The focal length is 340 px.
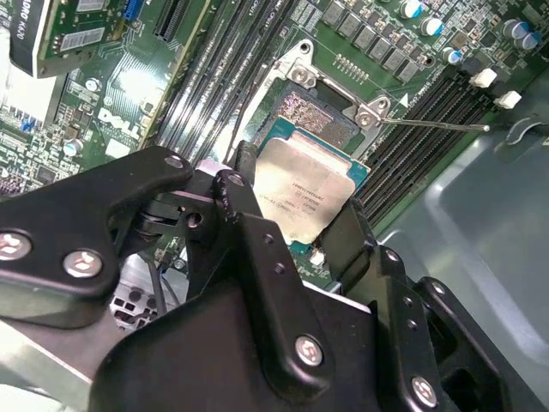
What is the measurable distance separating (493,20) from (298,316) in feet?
0.647

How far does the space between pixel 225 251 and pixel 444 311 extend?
6.9cm

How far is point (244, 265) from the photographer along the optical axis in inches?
3.06

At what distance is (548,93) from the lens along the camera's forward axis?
18.3cm

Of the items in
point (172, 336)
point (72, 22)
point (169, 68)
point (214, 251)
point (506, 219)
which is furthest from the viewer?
point (169, 68)

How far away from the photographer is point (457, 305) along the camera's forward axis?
108 millimetres

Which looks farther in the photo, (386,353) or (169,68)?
(169,68)

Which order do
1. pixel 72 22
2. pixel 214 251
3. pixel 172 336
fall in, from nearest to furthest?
pixel 172 336
pixel 214 251
pixel 72 22

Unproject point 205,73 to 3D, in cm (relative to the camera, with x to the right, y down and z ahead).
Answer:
(-3.8, -7.4, 19.2)

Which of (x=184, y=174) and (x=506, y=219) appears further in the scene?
(x=506, y=219)

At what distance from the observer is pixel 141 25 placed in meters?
0.182

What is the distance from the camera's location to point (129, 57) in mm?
191

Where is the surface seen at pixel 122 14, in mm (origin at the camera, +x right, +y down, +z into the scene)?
(-75, -95, 167)

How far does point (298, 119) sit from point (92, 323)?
0.168 meters

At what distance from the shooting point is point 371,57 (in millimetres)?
186

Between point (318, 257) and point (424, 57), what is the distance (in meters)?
0.141

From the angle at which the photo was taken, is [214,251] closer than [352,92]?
Yes

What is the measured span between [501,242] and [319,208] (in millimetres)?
98

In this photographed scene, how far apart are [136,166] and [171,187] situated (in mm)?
11

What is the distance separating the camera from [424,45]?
18.4cm

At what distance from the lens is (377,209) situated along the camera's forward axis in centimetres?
23.9

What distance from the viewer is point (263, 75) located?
193 mm

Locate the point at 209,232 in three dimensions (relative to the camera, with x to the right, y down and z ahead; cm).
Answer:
(-2.0, 0.9, 10.7)
